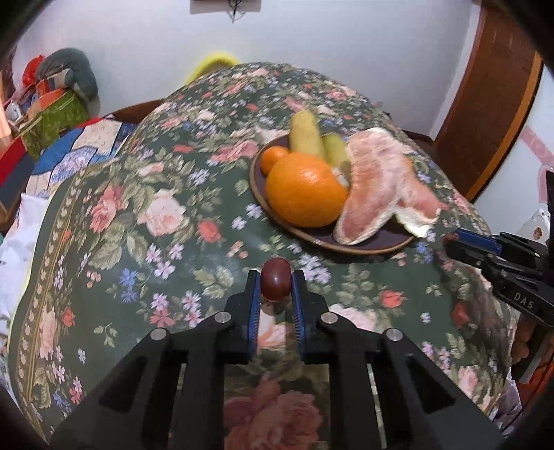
> Taking the brown plate near column 391, row 238 as reference, does the dark green floral cloth near column 151, row 236 lie to the right or left of it in the picture?
left
> right or left: where does the brown plate near column 391, row 238 have to go to get to the stickered orange near column 304, row 192?
left
> Is the width of the stickered orange near column 304, row 192 small enough for fingers that open to 3.2 centimeters?
no
